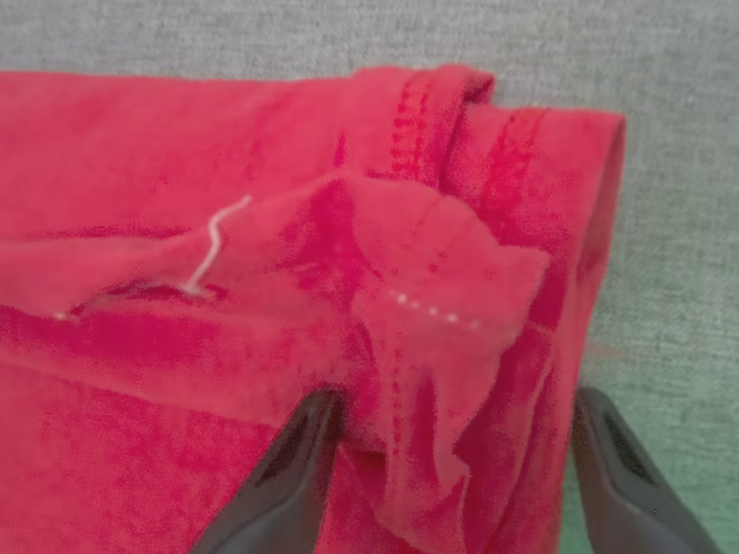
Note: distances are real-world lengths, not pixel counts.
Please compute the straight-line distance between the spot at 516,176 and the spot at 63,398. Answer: 10.2 centimetres
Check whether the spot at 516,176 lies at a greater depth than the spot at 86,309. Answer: no
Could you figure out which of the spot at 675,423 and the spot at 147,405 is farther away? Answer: the spot at 147,405
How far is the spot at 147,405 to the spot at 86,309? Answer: 2.2 centimetres
